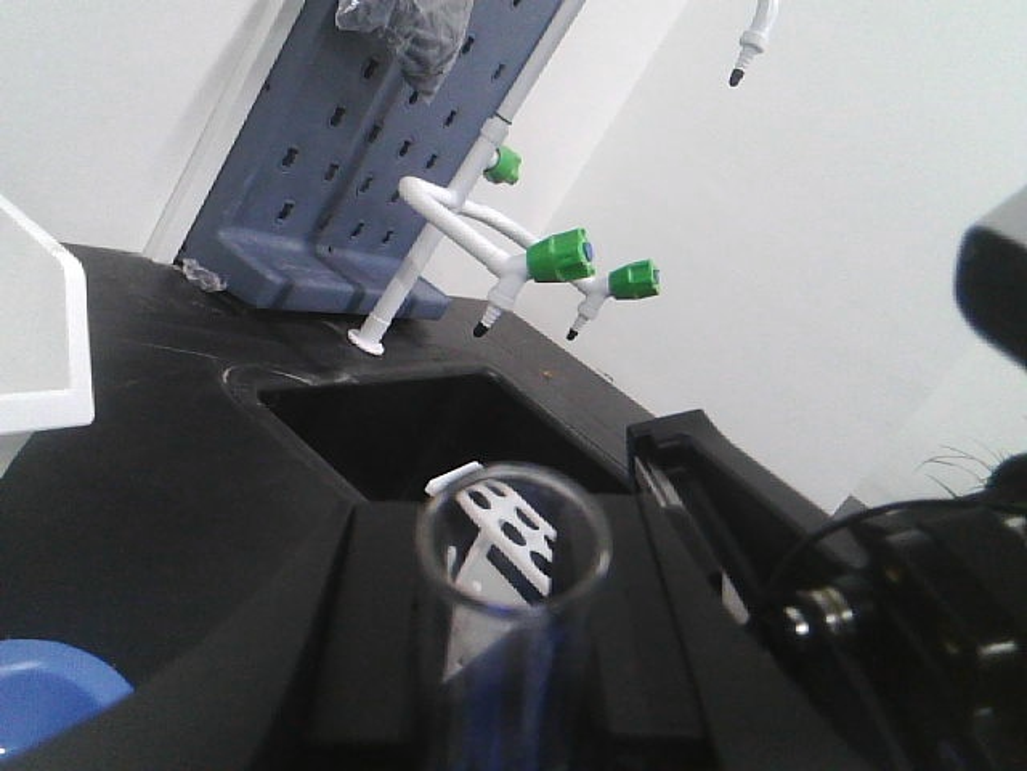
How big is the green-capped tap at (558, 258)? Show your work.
Actual size ≈ 5.4 cm
Endpoints: (529, 266), (591, 250)
Apparent size = sqrt((591 - 529)^2 + (266 - 250)^2) = 64 px
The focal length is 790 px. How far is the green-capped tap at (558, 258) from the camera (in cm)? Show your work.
Distance = focal length * actual size / apparent size = 790 * 5.4 / 64 = 66.7 cm
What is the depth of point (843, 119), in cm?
126.9
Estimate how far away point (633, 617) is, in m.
0.09
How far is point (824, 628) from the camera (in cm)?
17.6
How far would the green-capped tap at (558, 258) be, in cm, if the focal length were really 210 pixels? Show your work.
Distance = focal length * actual size / apparent size = 210 * 5.4 / 64 = 17.7 cm
